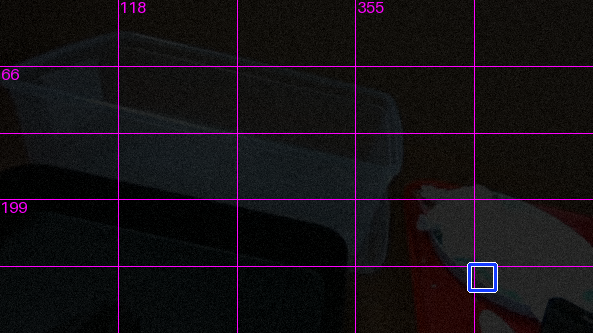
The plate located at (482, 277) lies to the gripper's right.
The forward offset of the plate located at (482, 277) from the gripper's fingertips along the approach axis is 22.8cm.
